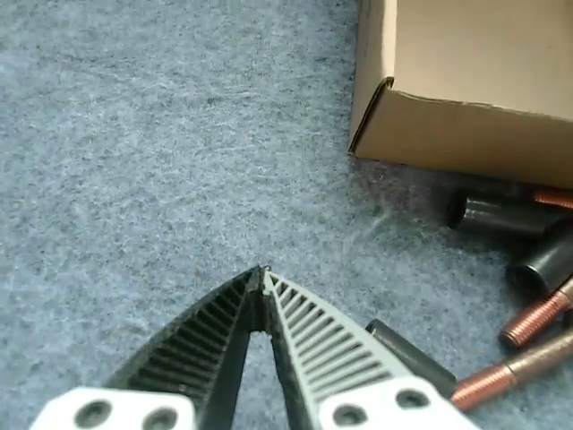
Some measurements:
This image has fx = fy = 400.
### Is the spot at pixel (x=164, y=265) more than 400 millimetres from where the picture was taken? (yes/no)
No

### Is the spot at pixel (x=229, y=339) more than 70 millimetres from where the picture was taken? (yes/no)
Yes

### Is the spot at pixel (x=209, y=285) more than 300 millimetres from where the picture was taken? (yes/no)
No

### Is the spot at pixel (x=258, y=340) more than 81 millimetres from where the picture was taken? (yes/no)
Yes

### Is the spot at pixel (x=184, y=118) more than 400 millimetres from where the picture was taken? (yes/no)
No

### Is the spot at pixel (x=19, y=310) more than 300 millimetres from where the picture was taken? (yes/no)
No

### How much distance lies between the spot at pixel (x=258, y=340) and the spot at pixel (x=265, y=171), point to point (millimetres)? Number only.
72

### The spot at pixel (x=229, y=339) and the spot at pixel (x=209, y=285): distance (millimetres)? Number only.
65

